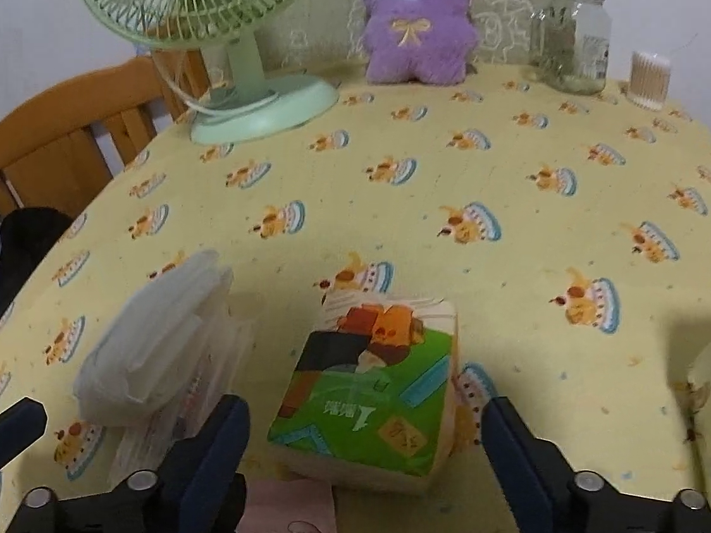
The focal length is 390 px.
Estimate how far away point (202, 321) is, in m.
0.129
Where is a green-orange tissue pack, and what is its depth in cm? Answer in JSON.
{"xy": [365, 415], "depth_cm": 11.6}
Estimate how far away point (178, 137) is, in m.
0.390
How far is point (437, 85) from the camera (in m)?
0.392
